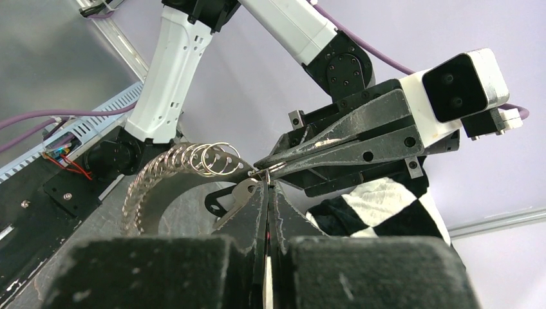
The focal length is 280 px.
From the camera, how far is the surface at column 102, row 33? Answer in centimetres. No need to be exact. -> 62 centimetres
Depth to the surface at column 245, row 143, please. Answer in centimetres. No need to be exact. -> 81 centimetres
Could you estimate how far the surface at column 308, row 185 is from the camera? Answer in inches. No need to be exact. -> 9 inches
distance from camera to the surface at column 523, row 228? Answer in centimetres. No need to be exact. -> 79 centimetres
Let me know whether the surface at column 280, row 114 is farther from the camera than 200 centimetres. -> No
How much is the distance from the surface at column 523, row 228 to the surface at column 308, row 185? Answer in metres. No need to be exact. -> 0.90 metres
